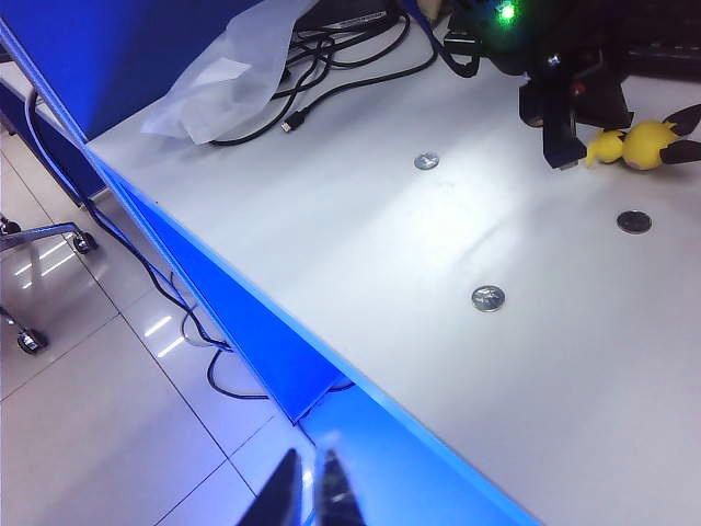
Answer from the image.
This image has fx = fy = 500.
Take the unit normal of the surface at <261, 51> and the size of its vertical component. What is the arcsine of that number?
approximately 57 degrees
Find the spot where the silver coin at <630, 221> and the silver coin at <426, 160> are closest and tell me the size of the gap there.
approximately 13.3cm
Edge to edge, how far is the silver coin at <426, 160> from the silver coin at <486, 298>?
approximately 12.2cm
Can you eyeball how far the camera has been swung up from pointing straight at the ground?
approximately 43 degrees
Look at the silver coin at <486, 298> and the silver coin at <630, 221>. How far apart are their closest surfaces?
approximately 8.5cm
